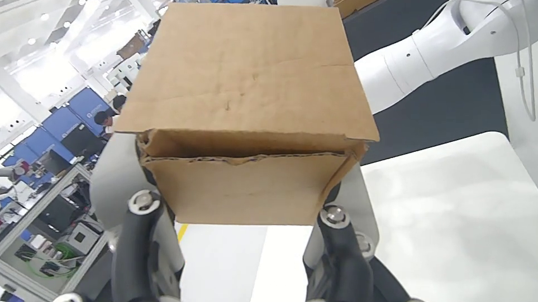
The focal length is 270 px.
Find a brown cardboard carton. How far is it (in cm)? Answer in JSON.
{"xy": [248, 111], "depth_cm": 8.5}
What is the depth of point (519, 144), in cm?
116.1
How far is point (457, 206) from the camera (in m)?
0.51
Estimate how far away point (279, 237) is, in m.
0.74
